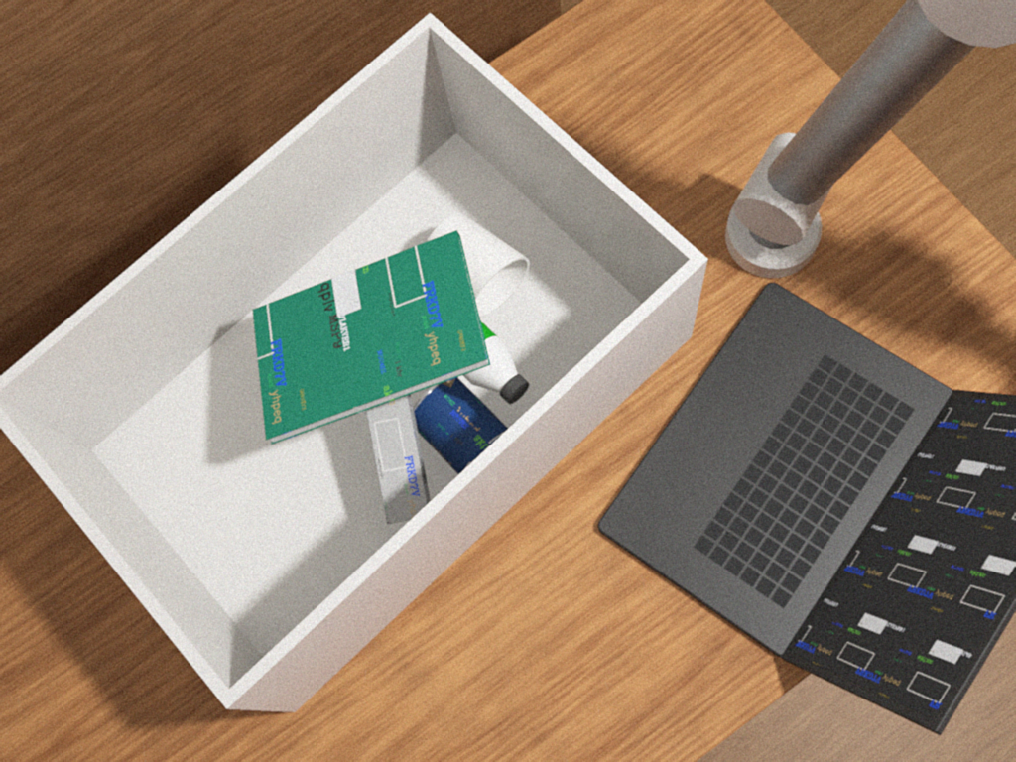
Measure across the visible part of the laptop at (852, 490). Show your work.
Real size ~ 35.0 cm
Endpoints: (760, 644), (924, 372)
Apparent size = sqrt((924 - 760)**2 + (644 - 372)**2) = 318 px
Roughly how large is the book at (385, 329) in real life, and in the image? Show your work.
Real size ~ 24.3 cm
Endpoints: (259, 375), (475, 297)
Apparent size = sqrt((475 - 259)**2 + (375 - 297)**2) = 230 px
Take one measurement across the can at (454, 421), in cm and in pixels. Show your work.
Real size ~ 7.0 cm
Endpoints: (431, 444), (478, 399)
Apparent size = sqrt((478 - 431)**2 + (444 - 399)**2) = 65 px
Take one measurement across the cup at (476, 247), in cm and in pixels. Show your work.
Real size ~ 11.7 cm
Endpoints: (454, 215), (509, 296)
Apparent size = sqrt((509 - 454)**2 + (296 - 215)**2) = 98 px
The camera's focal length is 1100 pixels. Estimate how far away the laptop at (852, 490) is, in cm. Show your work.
Depth = focal length * real size / apparent size = 1100 * 35.0 / 318 = 121.1 cm
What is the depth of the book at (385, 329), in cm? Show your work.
Depth = focal length * real size / apparent size = 1100 * 24.3 / 230 = 116.2 cm
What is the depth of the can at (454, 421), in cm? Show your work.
Depth = focal length * real size / apparent size = 1100 * 7.0 / 65 = 118.5 cm
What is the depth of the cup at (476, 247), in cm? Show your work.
Depth = focal length * real size / apparent size = 1100 * 11.7 / 98 = 131.3 cm
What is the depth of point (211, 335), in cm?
128.9
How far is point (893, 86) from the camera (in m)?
0.880
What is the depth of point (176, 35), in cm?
152.1
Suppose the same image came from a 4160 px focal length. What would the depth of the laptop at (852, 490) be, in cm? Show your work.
Depth = focal length * real size / apparent size = 4160 * 35.0 / 318 = 457.9 cm
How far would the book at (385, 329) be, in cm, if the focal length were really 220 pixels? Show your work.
Depth = focal length * real size / apparent size = 220 * 24.3 / 230 = 23.2 cm
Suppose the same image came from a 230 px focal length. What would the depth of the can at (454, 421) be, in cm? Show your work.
Depth = focal length * real size / apparent size = 230 * 7.0 / 65 = 24.8 cm
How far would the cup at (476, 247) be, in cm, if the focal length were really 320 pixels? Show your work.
Depth = focal length * real size / apparent size = 320 * 11.7 / 98 = 38.2 cm
